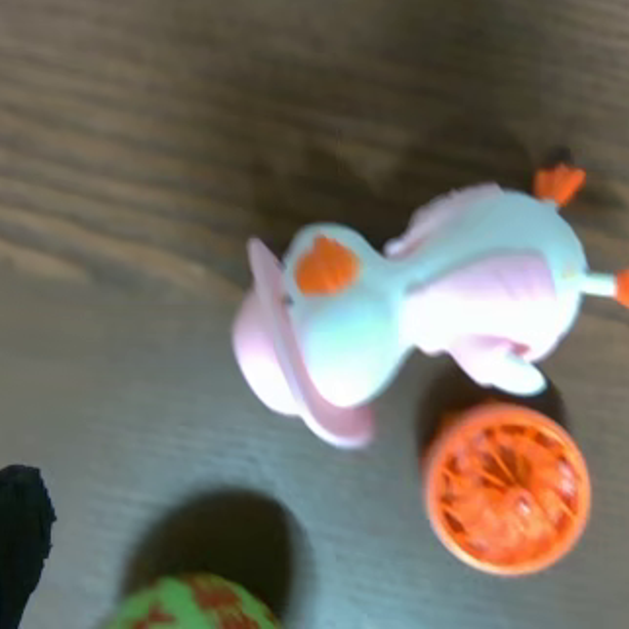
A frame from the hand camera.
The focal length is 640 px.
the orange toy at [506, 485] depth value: 0.197 metres
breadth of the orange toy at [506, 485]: 0.051 metres
